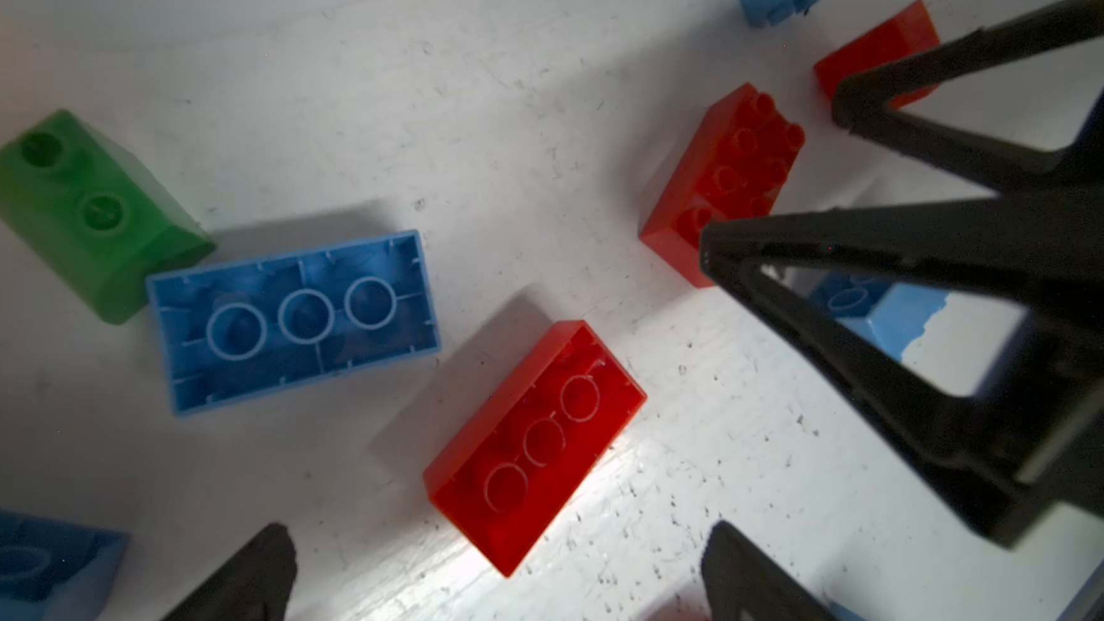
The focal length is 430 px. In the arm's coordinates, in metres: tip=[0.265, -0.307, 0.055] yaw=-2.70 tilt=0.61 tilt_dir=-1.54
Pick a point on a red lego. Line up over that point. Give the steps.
Red lego: pixel (504, 477)
Spot straight below the gripper: (468, 505)
Gap right in the image: about 0.010 m
Gap up in the image: about 0.005 m
Image right, in the arm's axes = (cos(yaw), sin(yaw)) = (cos(-2.70), sin(-2.70)) = (-0.904, -0.427)
Image up, in the arm's axes = (-sin(yaw), cos(yaw)) = (0.427, -0.904)
Move = gap right * image right + gap up * image up = 0.010 * (-0.904, -0.427) + 0.005 * (0.427, -0.904) = (-0.007, -0.009) m
New position = tip + move = (0.265, -0.307) + (-0.007, -0.009) = (0.258, -0.316) m
Length of the move = sqrt((-0.007)^2 + (-0.009)^2) = 0.011 m
Already lined up (within 0.02 m)? 0.011 < 0.02, so yes
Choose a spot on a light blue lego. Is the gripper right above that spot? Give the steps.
Light blue lego: pixel (281, 321)
Spot straight below the gripper: (468, 505)
Gap right in the image: about -0.048 m
Gap up in the image: about 0.046 m
Image right, in the arm's axes = (cos(yaw), sin(yaw)) = (cos(-2.70), sin(-2.70)) = (-0.904, -0.427)
Image up, in the arm's axes = (-sin(yaw), cos(yaw)) = (0.427, -0.904)
Move = gap right * image right + gap up * image up = -0.048 * (-0.904, -0.427) + 0.046 * (0.427, -0.904) = (0.063, -0.021) m
New position = tip + move = (0.265, -0.307) + (0.063, -0.021) = (0.328, -0.328) m
Length of the move = sqrt(0.063^2 + (-0.021)^2) = 0.066 m
Lined up (within 0.02 m)? 0.066 >= 0.02, so no
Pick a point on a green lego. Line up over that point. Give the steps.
Green lego: pixel (79, 198)
Spot straight below the gripper: (468, 505)
Gap right in the image: about -0.087 m
Gap up in the image: about 0.070 m
Image right, in the arm's axes = (cos(yaw), sin(yaw)) = (cos(-2.70), sin(-2.70)) = (-0.904, -0.427)
Image up, in the arm's axes = (-sin(yaw), cos(yaw)) = (0.427, -0.904)
Move = gap right * image right + gap up * image up = -0.087 * (-0.904, -0.427) + 0.070 * (0.427, -0.904) = (0.109, -0.026) m
New position = tip + move = (0.265, -0.307) + (0.109, -0.026) = (0.374, -0.333) m
Length of the move = sqrt(0.109^2 + (-0.026)^2) = 0.112 m
Already lined up (within 0.02 m)? 0.112 >= 0.02, so no
